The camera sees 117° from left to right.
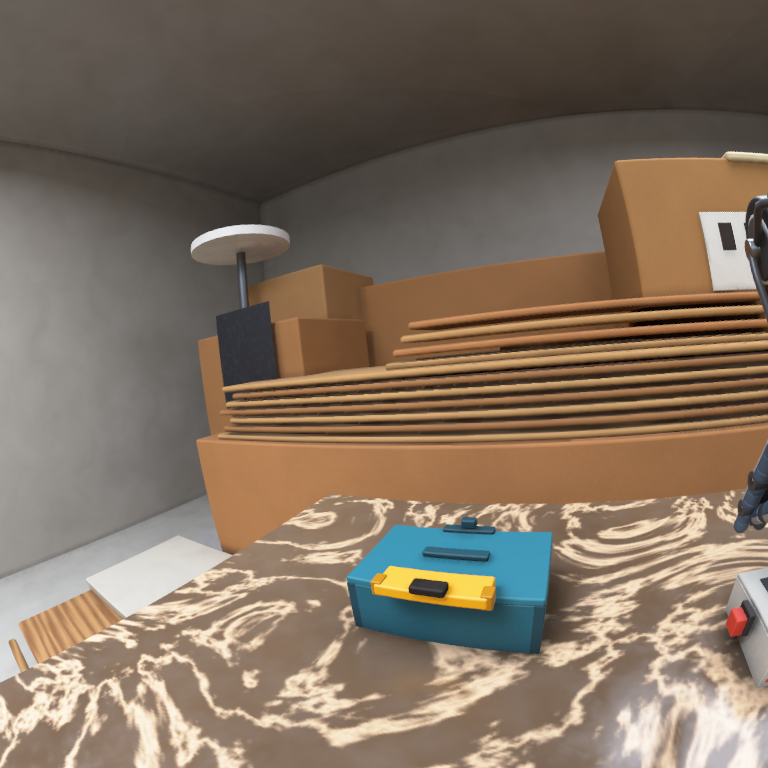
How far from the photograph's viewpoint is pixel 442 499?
111.7 cm

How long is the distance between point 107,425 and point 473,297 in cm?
270.2

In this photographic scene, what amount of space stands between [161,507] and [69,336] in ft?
5.08

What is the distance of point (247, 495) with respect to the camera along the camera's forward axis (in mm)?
1499

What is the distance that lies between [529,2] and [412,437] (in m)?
2.42

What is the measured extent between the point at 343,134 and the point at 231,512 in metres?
2.99

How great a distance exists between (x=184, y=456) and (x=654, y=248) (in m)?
3.45

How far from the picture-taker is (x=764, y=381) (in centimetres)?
69.2

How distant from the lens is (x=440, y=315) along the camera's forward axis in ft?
7.01

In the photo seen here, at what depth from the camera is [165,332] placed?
282.5 centimetres

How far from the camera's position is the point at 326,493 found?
51.44 inches

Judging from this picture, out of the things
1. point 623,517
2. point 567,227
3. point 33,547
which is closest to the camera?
point 623,517

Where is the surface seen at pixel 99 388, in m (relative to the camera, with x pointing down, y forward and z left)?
(0.033, 2.244, 2.109)

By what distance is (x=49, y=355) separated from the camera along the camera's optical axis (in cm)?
187.5

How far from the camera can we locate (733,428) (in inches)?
28.39

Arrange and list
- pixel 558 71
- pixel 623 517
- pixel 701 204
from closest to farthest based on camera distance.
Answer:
pixel 623 517 < pixel 701 204 < pixel 558 71

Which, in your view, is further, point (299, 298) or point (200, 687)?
point (299, 298)

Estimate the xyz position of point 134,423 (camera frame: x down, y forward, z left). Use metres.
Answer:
(0.310, 2.507, 1.960)

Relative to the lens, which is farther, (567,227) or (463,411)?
(567,227)

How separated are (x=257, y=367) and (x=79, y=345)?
1637mm

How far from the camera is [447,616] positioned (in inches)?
13.39

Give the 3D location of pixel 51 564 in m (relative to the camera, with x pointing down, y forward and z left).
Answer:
(1.205, 1.612, 2.221)

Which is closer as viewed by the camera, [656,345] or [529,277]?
[656,345]
